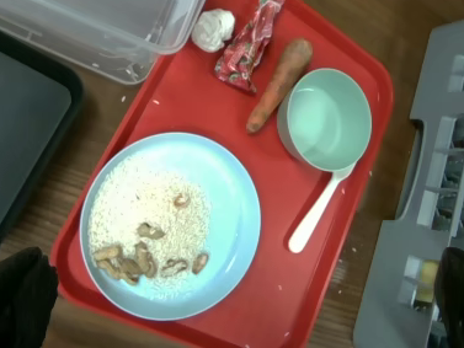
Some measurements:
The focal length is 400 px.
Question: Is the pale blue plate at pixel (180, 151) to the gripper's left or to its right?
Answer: To bring the tool in line with the pale blue plate, nudge it left.

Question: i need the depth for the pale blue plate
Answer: From where the picture was taken, the pale blue plate is about 42 centimeters away.

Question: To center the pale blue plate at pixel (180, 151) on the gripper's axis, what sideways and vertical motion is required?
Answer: To center the pale blue plate at pixel (180, 151) on the tool axis, the gripper moves 7 centimeters left and 13 centimeters down.

